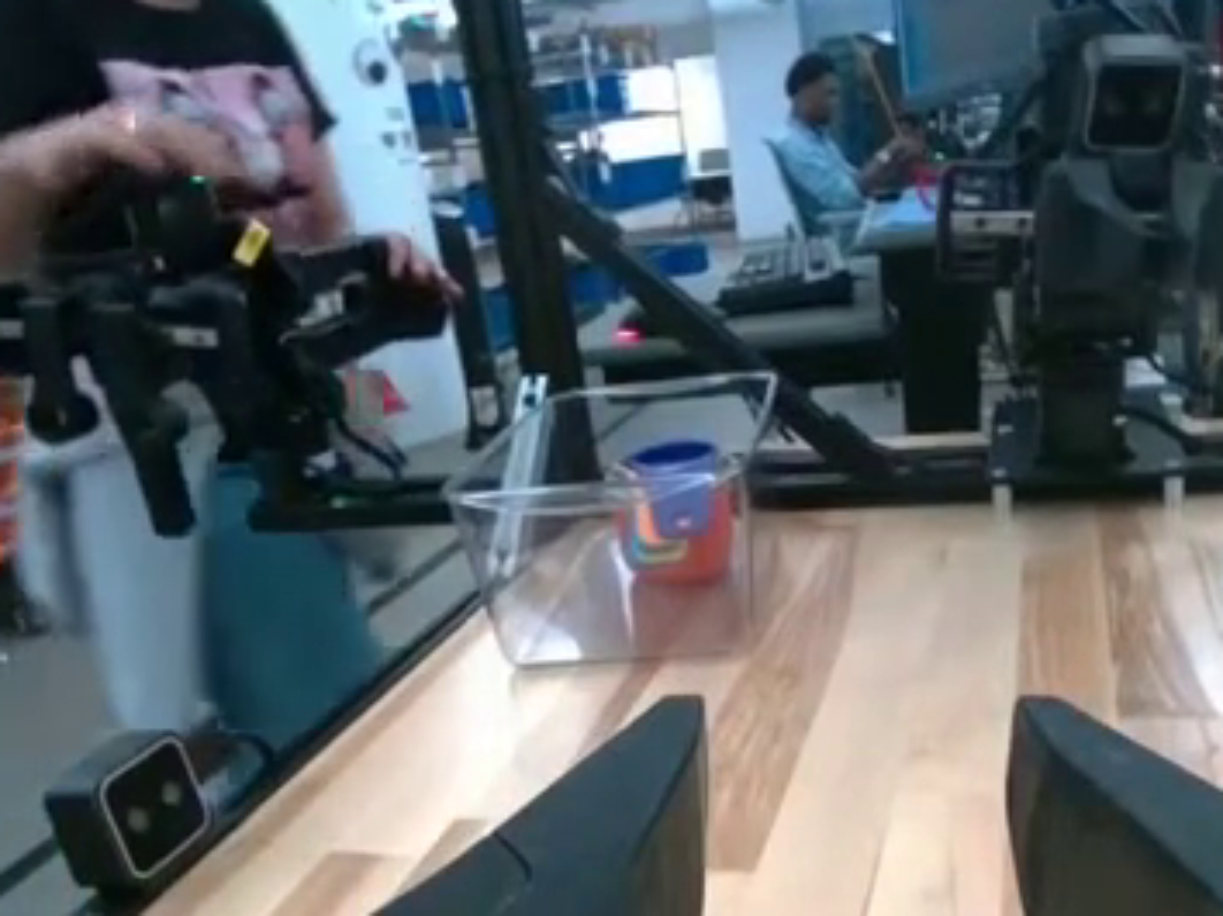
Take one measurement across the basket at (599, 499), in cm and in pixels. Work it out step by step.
Actual span ≈ 14.7 cm
Edges: (459, 531), (752, 513)
Span in the image = √((752 - 459)² + (531 - 513)²) = 294 px
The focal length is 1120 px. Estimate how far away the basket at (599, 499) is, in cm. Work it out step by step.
Distance from the camera = focal length × actual span / span in the image = 1120 × 14.7 / 294 = 56.0 cm
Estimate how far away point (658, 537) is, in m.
0.561
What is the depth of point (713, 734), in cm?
50.2
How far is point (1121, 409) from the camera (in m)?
0.723
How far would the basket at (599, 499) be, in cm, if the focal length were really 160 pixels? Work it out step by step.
Distance from the camera = focal length × actual span / span in the image = 160 × 14.7 / 294 = 8.0 cm
